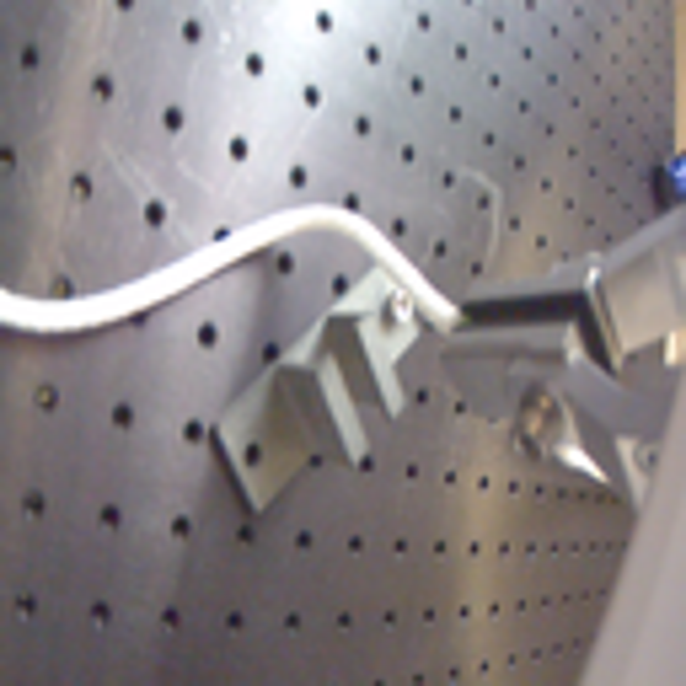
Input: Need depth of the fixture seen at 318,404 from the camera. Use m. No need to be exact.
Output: It's roughly 0.18 m from the lens.
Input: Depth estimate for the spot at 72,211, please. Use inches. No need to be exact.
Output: Close to 6 in.
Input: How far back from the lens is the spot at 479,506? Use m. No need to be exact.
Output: Estimated at 0.27 m.
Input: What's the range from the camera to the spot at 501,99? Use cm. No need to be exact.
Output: Estimated at 27 cm.
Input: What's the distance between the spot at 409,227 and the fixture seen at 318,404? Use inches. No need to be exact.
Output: My estimate is 3 in.
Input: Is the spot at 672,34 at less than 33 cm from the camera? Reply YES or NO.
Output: NO.
